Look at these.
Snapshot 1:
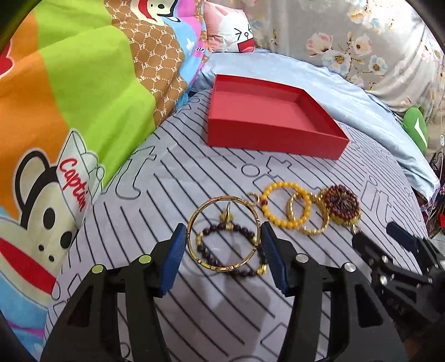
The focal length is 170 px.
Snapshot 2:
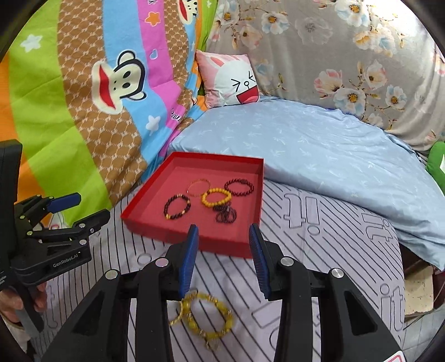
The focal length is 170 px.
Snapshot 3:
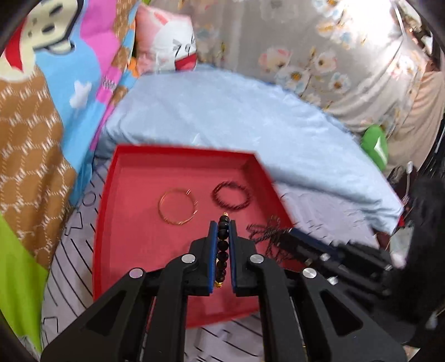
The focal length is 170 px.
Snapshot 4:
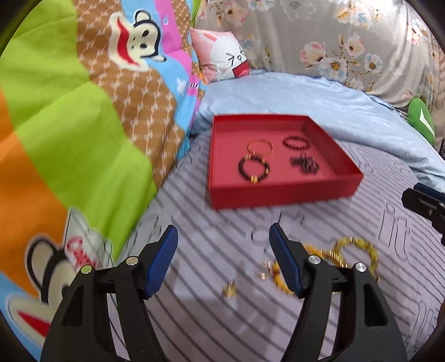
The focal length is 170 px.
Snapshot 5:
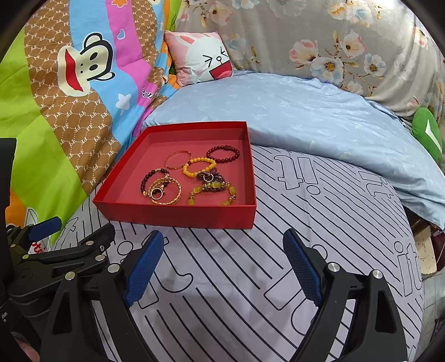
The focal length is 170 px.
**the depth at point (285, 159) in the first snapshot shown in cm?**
The depth of point (285, 159) in the first snapshot shown is 25.0 cm.

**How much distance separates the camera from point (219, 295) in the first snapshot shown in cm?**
Relative to the camera, point (219, 295) in the first snapshot shown sits at a depth of 12.9 cm.

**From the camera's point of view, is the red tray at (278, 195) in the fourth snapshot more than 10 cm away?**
Yes.

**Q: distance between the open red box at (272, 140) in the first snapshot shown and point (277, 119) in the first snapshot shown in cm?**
The Euclidean distance from the open red box at (272, 140) in the first snapshot shown to point (277, 119) in the first snapshot shown measures 12.2 cm.

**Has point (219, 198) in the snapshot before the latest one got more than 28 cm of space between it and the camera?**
No.

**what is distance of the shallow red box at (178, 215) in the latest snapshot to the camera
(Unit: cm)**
The depth of the shallow red box at (178, 215) in the latest snapshot is 21.3 cm.

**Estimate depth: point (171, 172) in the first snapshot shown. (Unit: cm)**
The range from the camera to point (171, 172) in the first snapshot shown is 21.3 cm.

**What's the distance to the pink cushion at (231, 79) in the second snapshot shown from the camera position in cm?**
In camera coordinates, the pink cushion at (231, 79) in the second snapshot shown has a depth of 78.1 cm.

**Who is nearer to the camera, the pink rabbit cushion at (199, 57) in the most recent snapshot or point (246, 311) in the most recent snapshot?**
Comparing how far the pink rabbit cushion at (199, 57) in the most recent snapshot and point (246, 311) in the most recent snapshot are from the camera, the nearer is point (246, 311) in the most recent snapshot.

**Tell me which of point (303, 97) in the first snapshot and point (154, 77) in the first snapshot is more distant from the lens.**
From the camera's viewpoint, the farther of point (303, 97) in the first snapshot and point (154, 77) in the first snapshot is point (303, 97) in the first snapshot.

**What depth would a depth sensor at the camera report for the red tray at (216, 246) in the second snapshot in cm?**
The red tray at (216, 246) in the second snapshot is at a depth of 25.2 cm.

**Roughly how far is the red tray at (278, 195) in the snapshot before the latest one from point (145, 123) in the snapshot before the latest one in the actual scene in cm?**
From the red tray at (278, 195) in the snapshot before the latest one to point (145, 123) in the snapshot before the latest one it is 24.6 cm.

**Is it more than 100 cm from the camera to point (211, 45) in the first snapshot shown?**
No.

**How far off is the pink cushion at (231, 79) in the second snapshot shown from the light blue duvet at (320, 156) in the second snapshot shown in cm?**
The estimated distance from the pink cushion at (231, 79) in the second snapshot shown to the light blue duvet at (320, 156) in the second snapshot shown is 62.8 cm.

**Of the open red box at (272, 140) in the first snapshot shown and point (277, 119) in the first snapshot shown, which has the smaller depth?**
Between the open red box at (272, 140) in the first snapshot shown and point (277, 119) in the first snapshot shown, the lens is nearest to the open red box at (272, 140) in the first snapshot shown.

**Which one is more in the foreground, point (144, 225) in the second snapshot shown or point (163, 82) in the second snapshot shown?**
The nearer to the camera, of point (144, 225) in the second snapshot shown and point (163, 82) in the second snapshot shown, is point (144, 225) in the second snapshot shown.

